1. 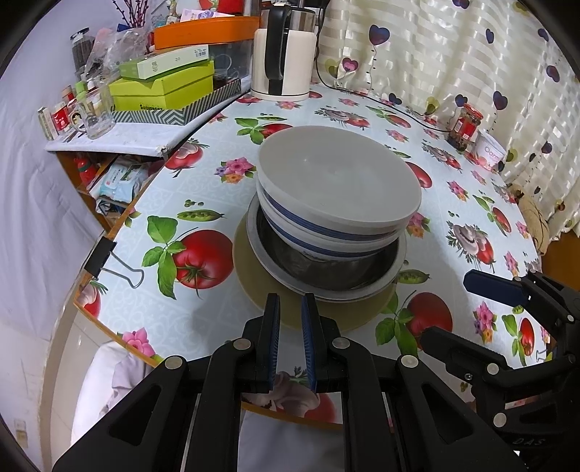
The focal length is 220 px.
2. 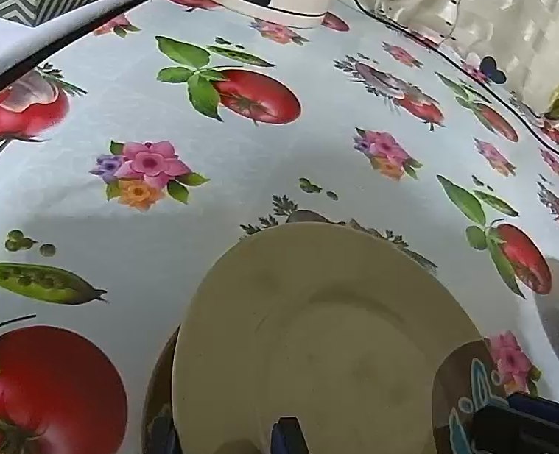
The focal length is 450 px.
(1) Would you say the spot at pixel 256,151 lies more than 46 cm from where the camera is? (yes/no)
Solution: No.
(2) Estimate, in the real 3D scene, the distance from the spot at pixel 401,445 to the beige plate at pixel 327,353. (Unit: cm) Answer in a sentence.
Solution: It's about 4.4 cm.
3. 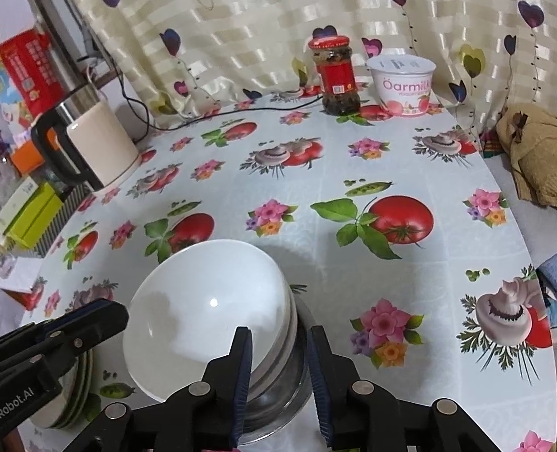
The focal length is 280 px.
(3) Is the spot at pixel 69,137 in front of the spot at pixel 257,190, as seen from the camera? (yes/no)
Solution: No.
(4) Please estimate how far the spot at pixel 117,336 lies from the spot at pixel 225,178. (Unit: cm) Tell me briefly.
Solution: About 25.6 cm.
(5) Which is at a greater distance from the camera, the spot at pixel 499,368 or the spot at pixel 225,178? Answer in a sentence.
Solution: The spot at pixel 225,178 sits farther back.
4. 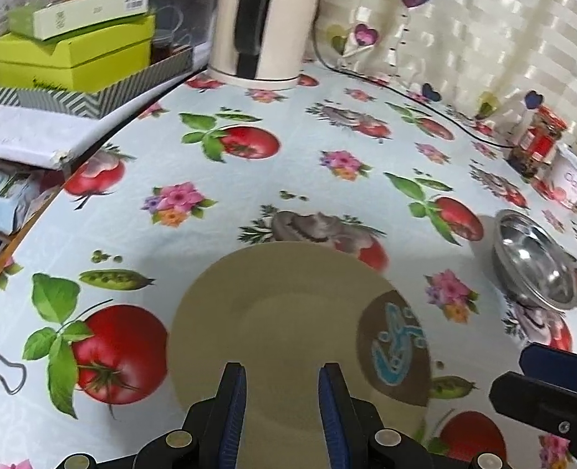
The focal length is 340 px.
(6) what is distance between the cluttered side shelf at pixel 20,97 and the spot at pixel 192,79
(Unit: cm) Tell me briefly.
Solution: 26.1 cm
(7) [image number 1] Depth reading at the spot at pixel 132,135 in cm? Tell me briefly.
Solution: About 33.4 cm.
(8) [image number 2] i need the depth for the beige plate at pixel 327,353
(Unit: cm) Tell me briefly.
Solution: Around 15.4 cm.
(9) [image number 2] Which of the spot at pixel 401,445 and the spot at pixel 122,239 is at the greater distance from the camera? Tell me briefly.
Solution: the spot at pixel 122,239
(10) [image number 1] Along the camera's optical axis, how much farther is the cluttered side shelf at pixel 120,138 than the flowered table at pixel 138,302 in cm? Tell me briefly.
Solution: 15.6 cm behind.
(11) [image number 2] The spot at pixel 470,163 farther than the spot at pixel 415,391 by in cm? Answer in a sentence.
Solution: The spot at pixel 470,163 is farther by 22.6 cm.
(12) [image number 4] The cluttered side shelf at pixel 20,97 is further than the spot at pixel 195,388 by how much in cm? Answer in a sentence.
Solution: My estimate is 20.4 cm.
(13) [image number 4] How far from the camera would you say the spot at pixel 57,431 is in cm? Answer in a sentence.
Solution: The depth is 13.6 cm.
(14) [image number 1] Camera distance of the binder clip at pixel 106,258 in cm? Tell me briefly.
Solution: Depth: 19.4 cm.
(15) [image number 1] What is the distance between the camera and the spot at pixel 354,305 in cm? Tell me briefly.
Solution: Looks like 16.1 cm.
